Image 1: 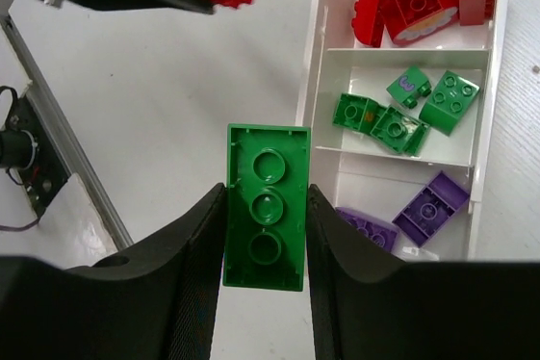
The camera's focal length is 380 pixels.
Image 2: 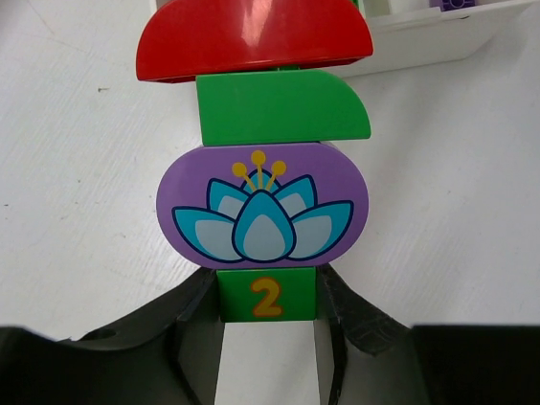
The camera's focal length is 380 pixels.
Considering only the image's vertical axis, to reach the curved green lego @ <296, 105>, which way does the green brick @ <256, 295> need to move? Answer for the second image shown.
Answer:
Up.
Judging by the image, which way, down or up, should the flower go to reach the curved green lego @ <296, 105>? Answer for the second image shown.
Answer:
Up.
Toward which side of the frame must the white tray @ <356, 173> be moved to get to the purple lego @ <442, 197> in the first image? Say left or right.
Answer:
Right.
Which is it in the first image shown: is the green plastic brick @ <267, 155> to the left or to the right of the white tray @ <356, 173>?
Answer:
Left.
